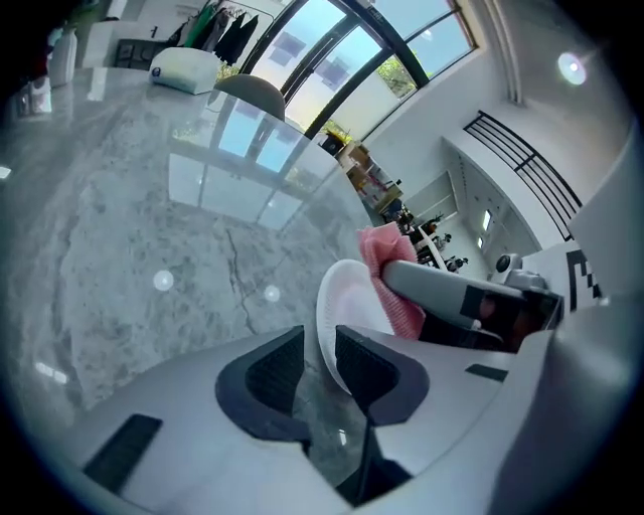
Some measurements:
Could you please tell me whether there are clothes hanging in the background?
Yes, some dark and green clothes are hanging in the background.

What's the depth to the point at (256, 249)?
113 mm.

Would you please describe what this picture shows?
A wrist camera view shows a gripper near a white plate by a shiny grey marbled surface, with another gripper holding a pink cloth and large dark-framed windows in the background.

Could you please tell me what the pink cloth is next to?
The pink cloth is next to the white plate, held by a second gripper.

What's the distance to the point at (230, 270) from the camera position?
92 mm.

I'd like the distance from the camera to the round white plate near (348, 302).
154 mm.

